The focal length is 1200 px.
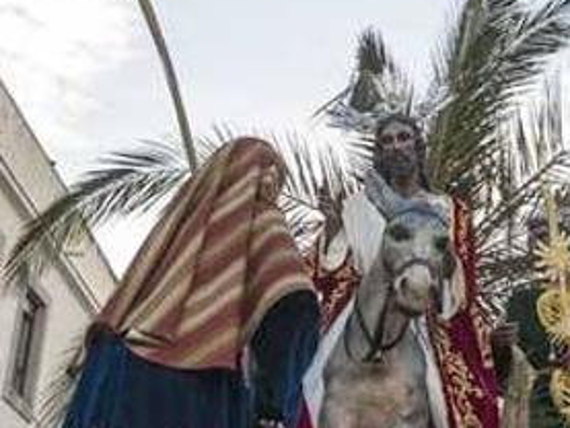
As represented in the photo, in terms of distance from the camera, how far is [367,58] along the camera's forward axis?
448 inches

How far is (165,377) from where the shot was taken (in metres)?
5.56

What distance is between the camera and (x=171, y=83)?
34.9 ft

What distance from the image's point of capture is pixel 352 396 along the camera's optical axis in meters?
5.07

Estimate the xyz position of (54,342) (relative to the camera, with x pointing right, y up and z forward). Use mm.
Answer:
(-3468, -1960, 19079)

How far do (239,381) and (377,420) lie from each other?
0.85 m

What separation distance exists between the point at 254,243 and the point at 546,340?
388 cm

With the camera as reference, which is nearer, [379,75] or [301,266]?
[301,266]

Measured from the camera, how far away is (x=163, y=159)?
35.4ft

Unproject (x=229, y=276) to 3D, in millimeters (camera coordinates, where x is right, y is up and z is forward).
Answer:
(-240, -281, 5496)

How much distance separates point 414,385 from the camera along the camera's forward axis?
5.07 meters

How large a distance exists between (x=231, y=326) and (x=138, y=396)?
1.82ft

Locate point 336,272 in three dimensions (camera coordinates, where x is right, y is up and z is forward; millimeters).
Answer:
(247, -275, 5659)

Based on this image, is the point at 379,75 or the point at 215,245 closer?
the point at 215,245

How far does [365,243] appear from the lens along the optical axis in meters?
5.38

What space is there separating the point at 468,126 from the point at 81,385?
5.55 m

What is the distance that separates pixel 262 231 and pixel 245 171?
13.3 inches

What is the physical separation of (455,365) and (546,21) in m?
6.23

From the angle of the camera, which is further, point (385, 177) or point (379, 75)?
point (379, 75)

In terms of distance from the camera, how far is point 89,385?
5.57m

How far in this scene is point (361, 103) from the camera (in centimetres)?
1059
